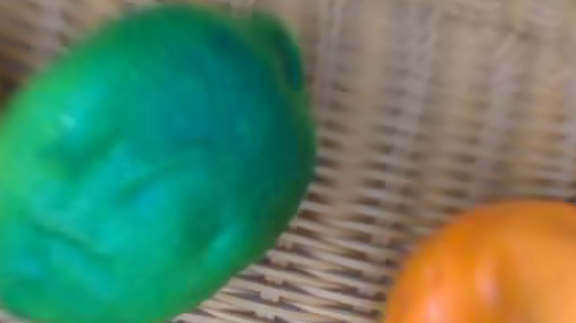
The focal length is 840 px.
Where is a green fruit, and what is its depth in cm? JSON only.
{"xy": [146, 167], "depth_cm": 17.3}
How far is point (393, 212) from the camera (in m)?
0.254
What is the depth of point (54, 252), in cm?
17.6
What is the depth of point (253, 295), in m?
0.251
